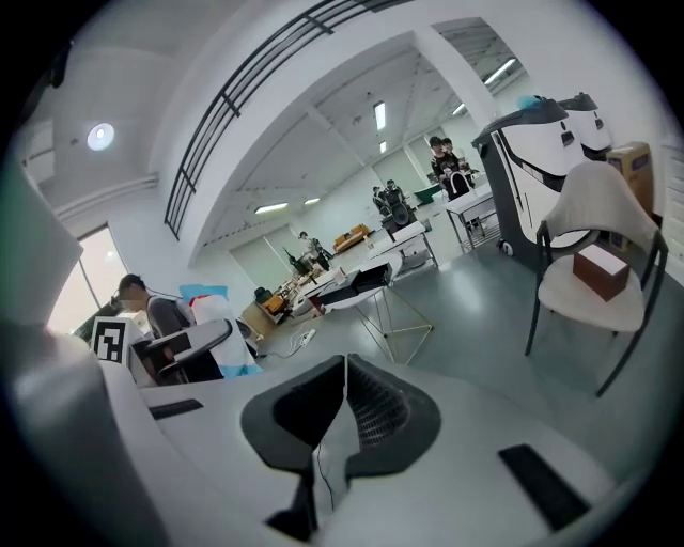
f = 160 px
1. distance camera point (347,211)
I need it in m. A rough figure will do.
6.6
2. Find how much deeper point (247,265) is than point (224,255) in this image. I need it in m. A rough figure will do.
0.6
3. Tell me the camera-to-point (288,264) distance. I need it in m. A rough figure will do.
6.3
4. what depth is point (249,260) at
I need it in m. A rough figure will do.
4.8
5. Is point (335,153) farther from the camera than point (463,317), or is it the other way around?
point (335,153)
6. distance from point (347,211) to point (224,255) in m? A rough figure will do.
4.9
